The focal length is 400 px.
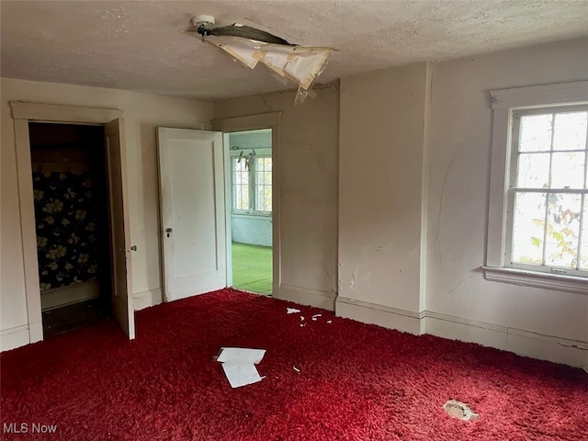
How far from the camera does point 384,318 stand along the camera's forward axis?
12.6 ft

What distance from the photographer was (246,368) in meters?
3.07

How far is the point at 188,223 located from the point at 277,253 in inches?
45.6

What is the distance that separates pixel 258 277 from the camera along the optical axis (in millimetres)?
6062

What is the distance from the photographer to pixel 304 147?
173 inches

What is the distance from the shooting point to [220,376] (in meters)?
2.99

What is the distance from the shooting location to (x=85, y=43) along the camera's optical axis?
2.71 metres

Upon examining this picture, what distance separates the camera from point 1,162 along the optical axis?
3.49 meters

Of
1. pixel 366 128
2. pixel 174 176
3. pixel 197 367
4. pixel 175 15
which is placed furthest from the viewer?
pixel 174 176

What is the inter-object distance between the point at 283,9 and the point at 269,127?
8.15 feet

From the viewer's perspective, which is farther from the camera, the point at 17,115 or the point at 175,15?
the point at 17,115

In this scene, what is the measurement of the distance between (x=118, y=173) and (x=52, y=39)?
1.32 meters

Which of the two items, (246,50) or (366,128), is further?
(366,128)

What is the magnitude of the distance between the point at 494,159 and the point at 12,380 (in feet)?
13.2

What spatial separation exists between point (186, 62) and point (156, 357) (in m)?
2.41

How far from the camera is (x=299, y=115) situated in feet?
14.4

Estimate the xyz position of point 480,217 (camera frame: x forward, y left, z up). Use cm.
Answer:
(329, -153, 3)

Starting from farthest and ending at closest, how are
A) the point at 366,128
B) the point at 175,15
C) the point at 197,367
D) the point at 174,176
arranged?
the point at 174,176 > the point at 366,128 > the point at 197,367 > the point at 175,15

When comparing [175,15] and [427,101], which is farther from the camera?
[427,101]

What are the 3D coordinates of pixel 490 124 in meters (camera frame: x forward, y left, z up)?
(3.19, -1.56, 0.76)

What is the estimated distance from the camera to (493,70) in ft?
10.3

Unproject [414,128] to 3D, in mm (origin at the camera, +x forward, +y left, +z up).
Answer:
(3490, -1049, 802)

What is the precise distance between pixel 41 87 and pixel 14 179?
897mm
